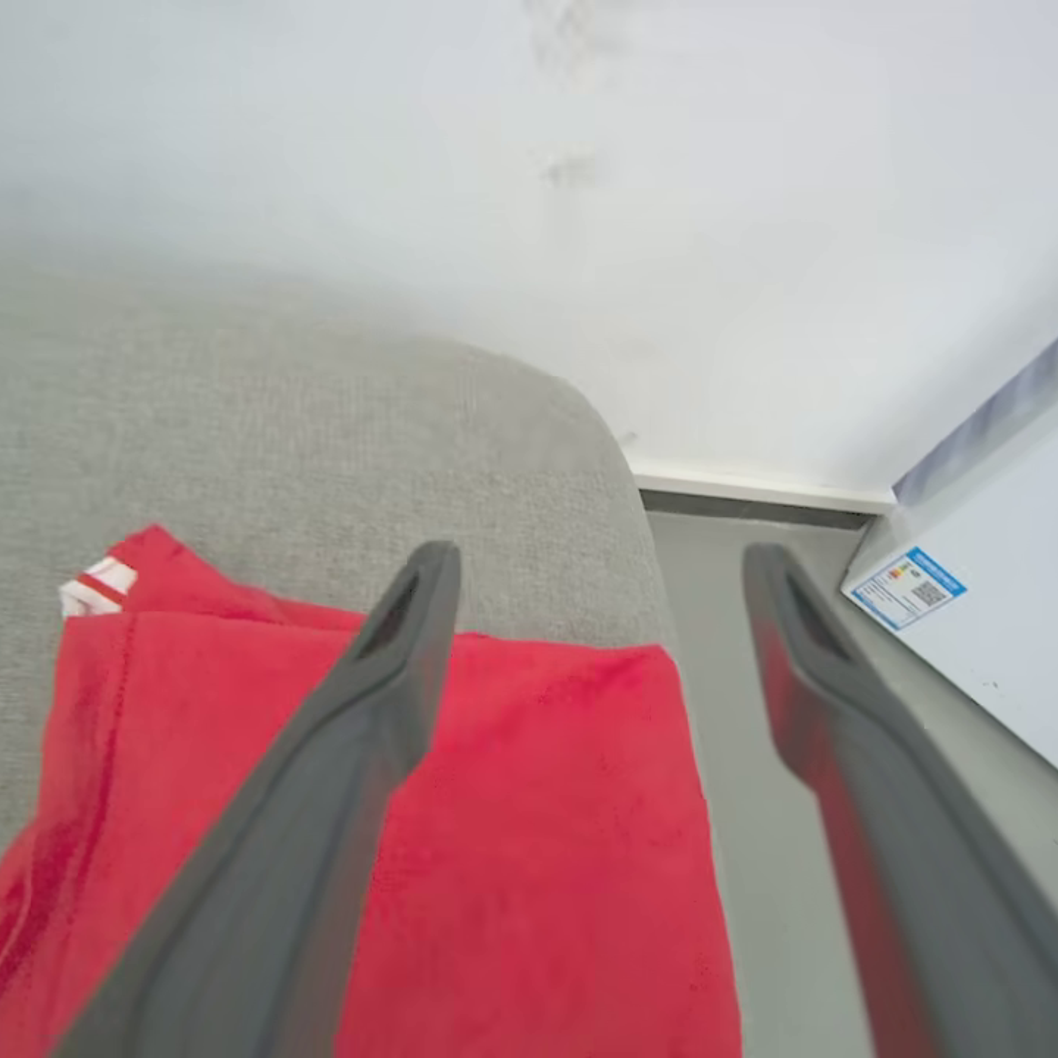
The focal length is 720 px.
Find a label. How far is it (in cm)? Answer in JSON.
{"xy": [911, 589], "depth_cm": 70.8}
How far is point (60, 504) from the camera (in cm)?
26.0
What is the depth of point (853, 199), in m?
0.506
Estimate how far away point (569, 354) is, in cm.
58.3
